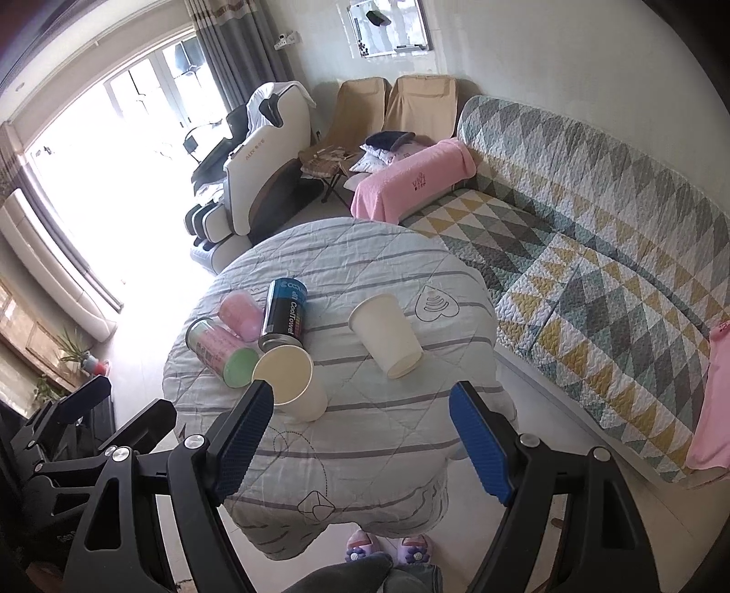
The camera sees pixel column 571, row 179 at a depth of seven hundred seventy millimetres.
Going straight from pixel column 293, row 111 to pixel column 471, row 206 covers one thousand five hundred three millimetres.
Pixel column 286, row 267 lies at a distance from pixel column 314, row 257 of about fifty-eight millimetres.
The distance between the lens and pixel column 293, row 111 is one thousand six hundred thirty-seven millimetres.
